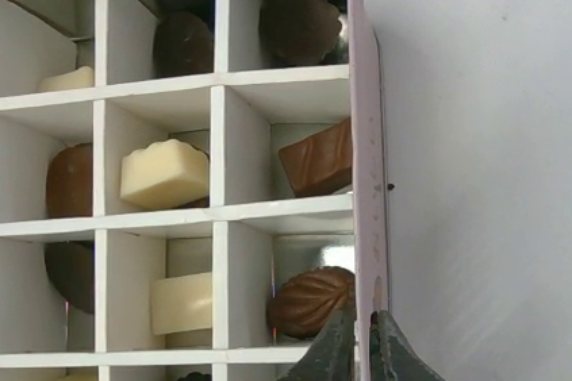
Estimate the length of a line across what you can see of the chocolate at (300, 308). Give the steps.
True size ≈ 3.2 cm
Edges: (278, 330), (342, 268)
Size in pixels = √((342 - 278)² + (330 - 268)²) = 89 px
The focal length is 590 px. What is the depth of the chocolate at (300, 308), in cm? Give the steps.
Depth = focal length · true size / size in pixels = 590 · 3.2 / 89 = 21.2 cm
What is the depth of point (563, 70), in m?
0.225
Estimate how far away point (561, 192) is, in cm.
22.1
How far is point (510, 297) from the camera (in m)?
0.221
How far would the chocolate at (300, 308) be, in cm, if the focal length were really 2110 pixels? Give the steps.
Depth = focal length · true size / size in pixels = 2110 · 3.2 / 89 = 75.9 cm
